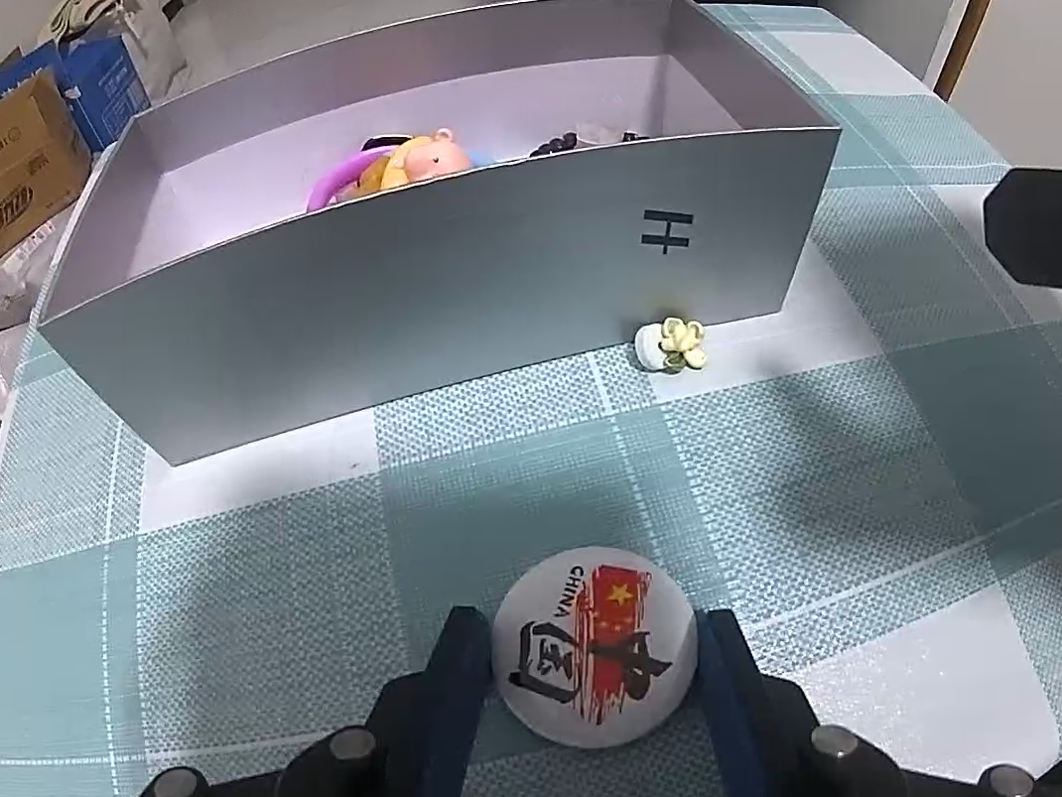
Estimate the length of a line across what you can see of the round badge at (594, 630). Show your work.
Real span ≈ 3.9 cm
Edges: (594, 547), (594, 746)
Apparent span = 746 - 547 = 199 px
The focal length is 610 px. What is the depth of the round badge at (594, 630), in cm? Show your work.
Depth = focal length × real span / apparent span = 610 × 3.9 / 199 = 12.0 cm
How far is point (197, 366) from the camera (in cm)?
11.5
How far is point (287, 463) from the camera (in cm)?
14.3
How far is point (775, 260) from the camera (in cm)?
14.4
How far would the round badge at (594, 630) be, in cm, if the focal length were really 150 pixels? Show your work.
Depth = focal length × real span / apparent span = 150 × 3.9 / 199 = 2.9 cm
